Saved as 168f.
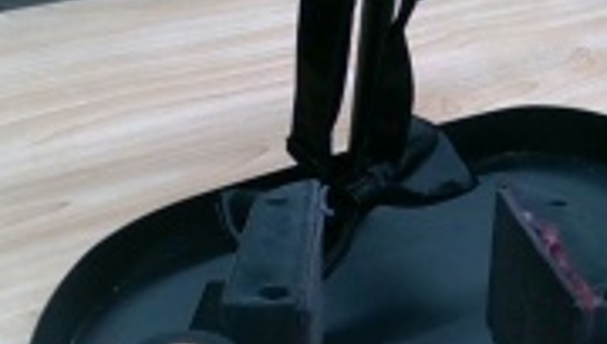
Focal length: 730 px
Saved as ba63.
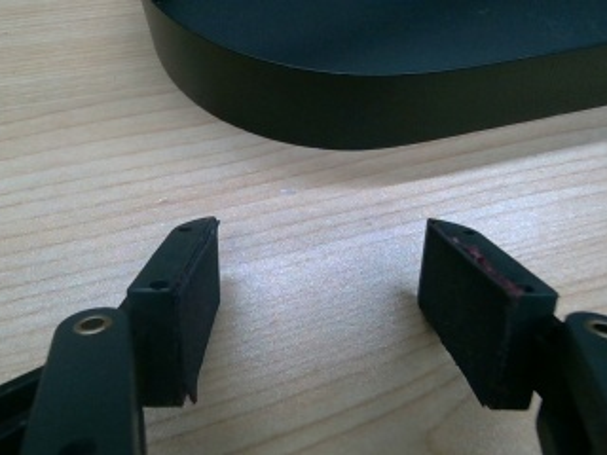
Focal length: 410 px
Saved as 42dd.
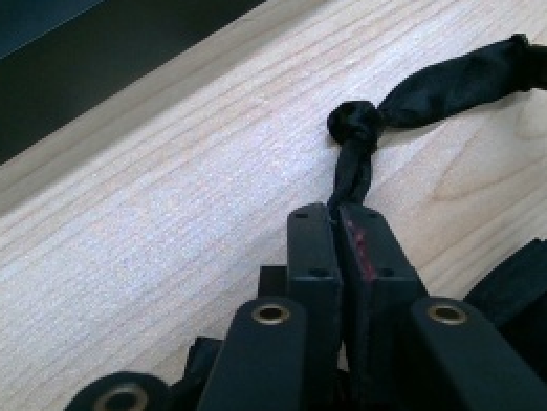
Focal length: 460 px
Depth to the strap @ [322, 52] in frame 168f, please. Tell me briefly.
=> The strap @ [322, 52] in frame 168f sits about 21.1 centimetres away.
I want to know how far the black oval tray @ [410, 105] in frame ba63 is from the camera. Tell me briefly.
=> Somewhere near 11.9 centimetres.
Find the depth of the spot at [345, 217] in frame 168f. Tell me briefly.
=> Roughly 25.9 centimetres.
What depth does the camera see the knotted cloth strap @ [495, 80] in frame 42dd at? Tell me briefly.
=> Around 12.1 centimetres.
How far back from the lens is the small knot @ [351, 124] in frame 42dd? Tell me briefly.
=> Around 11.8 centimetres.
